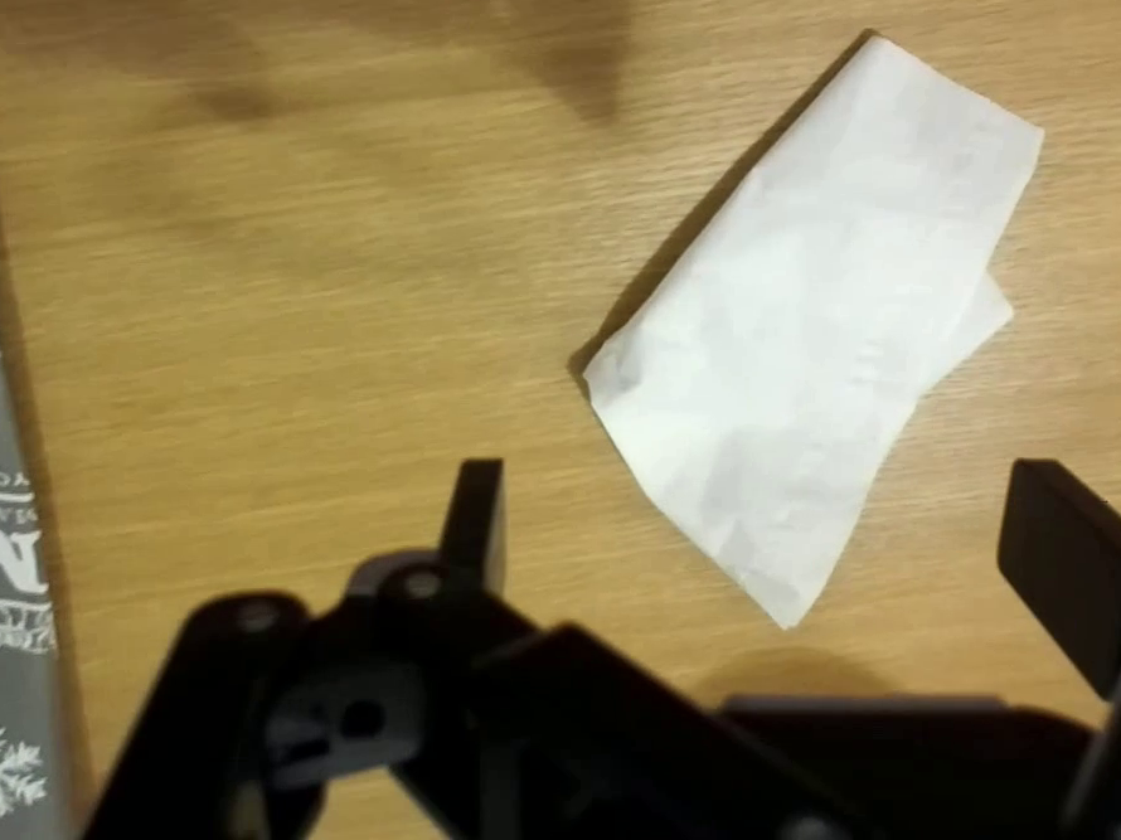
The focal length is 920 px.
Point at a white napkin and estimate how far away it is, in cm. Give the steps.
Pixel: (825, 302)
Endpoints: (674, 523), (970, 91)
Size in pixels = sqrt((970 - 674)^2 + (523 - 91)^2) = 524 px
Physical size: about 16.9 cm
Distance = focal length * physical size / size in pixels = 920 * 16.9 / 524 = 29.7 cm
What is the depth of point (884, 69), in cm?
27.2
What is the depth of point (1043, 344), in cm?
31.7
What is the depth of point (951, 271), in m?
0.301
